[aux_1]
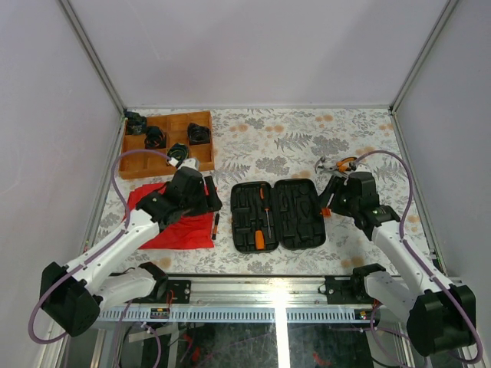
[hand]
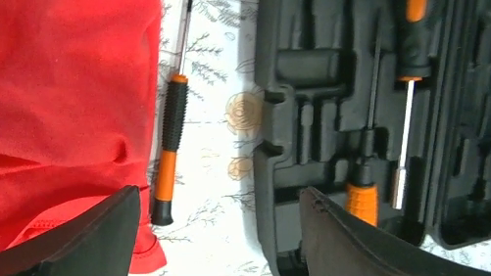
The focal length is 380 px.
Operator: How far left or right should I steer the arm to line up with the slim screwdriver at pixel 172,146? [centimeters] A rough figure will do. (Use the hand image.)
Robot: left by 3 cm
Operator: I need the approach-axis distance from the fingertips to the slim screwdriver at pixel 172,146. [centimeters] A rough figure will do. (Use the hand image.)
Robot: ~7 cm
